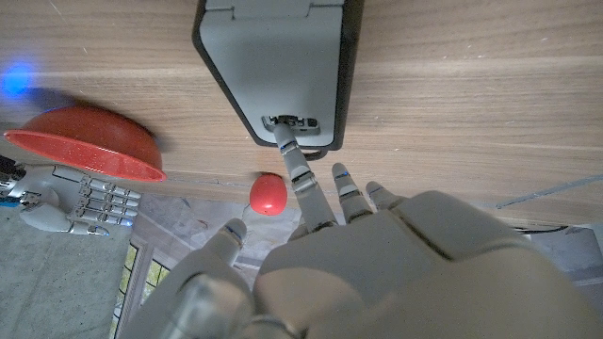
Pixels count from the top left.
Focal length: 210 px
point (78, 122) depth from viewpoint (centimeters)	23.4
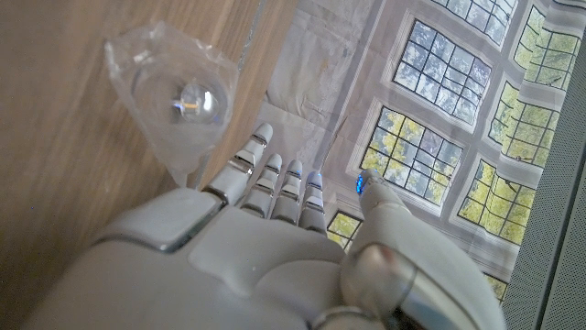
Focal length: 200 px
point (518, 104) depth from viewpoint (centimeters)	63.4
